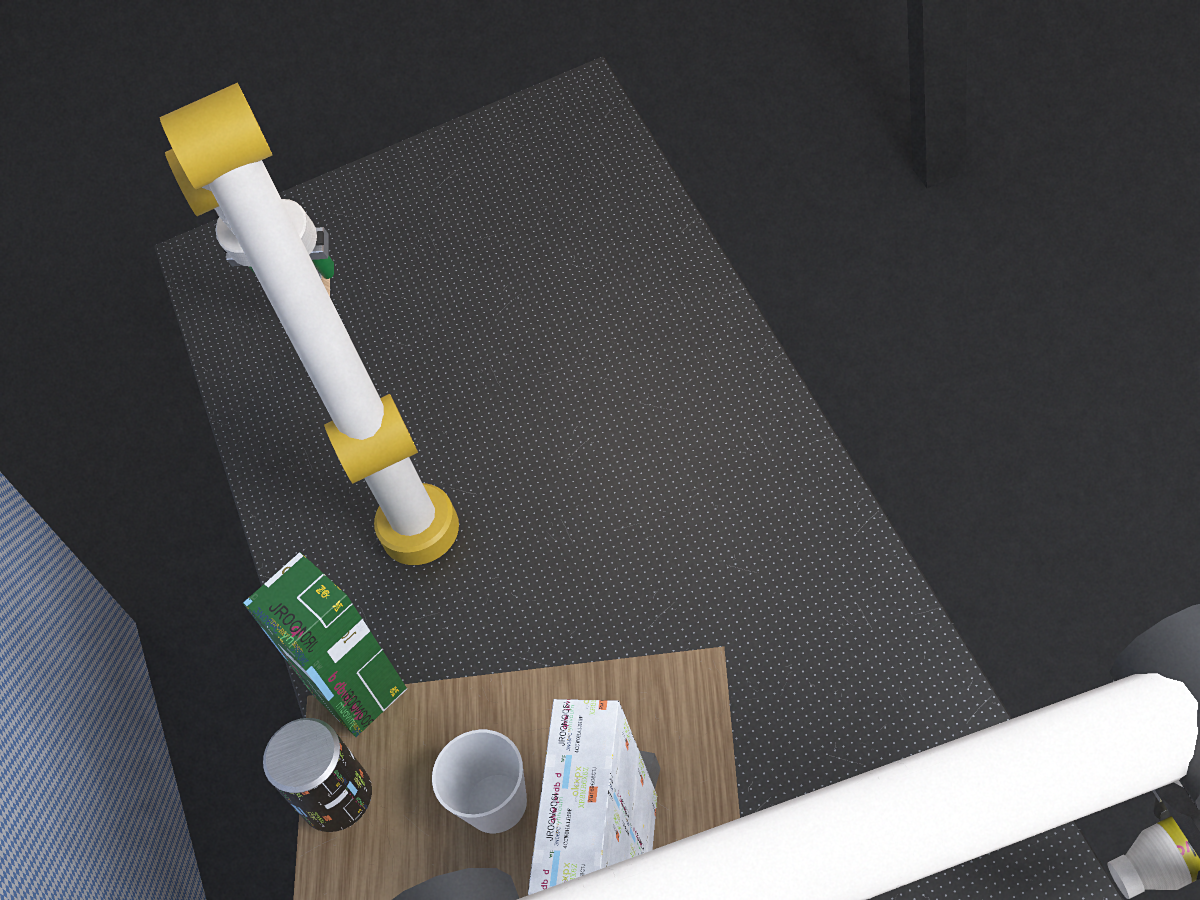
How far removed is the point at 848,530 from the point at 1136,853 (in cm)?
50.8

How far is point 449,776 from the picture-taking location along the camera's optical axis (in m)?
1.532

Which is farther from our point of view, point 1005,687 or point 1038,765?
point 1005,687

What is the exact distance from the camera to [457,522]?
5.699 feet

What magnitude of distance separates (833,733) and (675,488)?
32.4cm

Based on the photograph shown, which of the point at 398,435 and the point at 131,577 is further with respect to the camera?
the point at 131,577

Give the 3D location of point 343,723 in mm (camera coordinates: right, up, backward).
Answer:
(-255, -272, -1617)

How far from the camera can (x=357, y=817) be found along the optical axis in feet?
5.148

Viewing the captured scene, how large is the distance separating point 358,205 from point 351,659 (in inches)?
27.92

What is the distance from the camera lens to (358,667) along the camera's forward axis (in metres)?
1.562

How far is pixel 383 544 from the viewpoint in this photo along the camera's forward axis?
1713mm

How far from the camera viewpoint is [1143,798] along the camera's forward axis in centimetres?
220.3

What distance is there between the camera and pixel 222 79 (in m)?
3.365

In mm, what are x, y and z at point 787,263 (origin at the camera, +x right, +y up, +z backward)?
(325, 324, -2826)

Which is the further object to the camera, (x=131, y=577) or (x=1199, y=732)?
(x=131, y=577)

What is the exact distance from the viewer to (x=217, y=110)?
4.395 ft

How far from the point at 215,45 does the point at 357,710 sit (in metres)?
2.213
